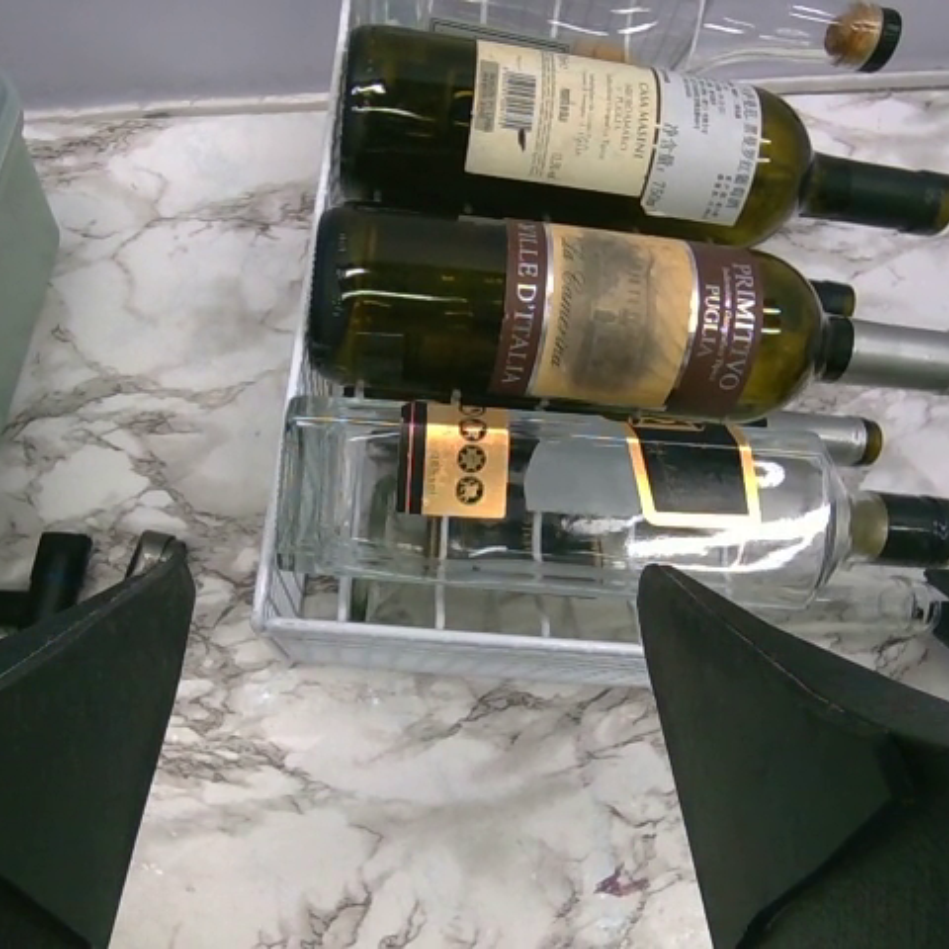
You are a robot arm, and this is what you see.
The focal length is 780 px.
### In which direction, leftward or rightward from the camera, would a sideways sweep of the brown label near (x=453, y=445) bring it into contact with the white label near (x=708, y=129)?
rightward

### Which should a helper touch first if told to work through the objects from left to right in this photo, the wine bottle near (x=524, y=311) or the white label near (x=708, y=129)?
the wine bottle

